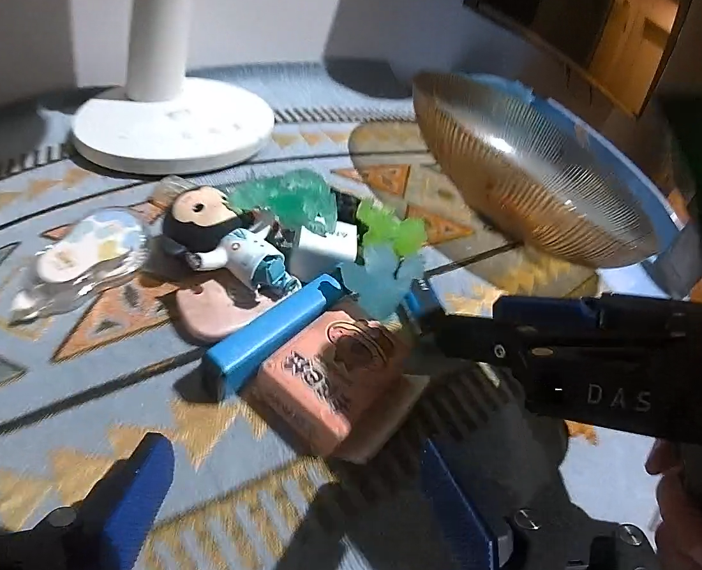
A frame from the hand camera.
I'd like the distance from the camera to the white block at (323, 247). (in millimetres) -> 183 mm
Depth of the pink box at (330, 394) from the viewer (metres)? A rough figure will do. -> 0.14 m
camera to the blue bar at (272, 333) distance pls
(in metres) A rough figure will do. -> 0.14 m
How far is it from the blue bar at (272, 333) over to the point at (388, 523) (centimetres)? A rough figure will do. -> 9 cm
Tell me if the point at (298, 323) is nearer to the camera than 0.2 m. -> yep
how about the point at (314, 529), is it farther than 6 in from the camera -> nope
